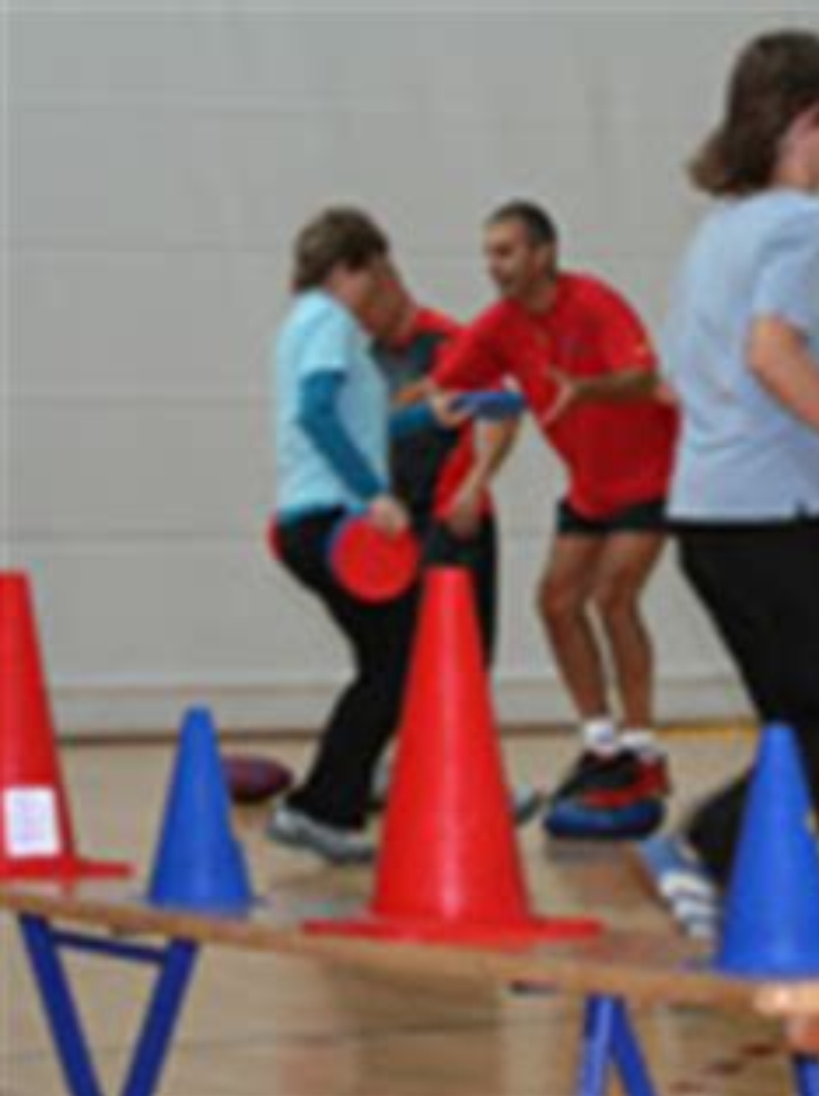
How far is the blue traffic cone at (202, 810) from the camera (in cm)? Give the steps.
Edges: (205, 706), (174, 909)
Actual size ~ 27.5 cm
Apparent size = sqrt((205 - 174)**2 + (909 - 706)**2) = 205 px
Focal length ~ 5410 px
Depth = focal length * actual size / apparent size = 5410 * 27.5 / 205 = 725.7 cm
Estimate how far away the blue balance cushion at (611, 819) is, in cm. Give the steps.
Edges: (542, 819), (663, 820)
Actual size ~ 32.6 cm
Apparent size = sqrt((663 - 542)**2 + (820 - 819)**2) = 121 px
Depth = focal length * actual size / apparent size = 5410 * 32.6 / 121 = 1457.6 cm
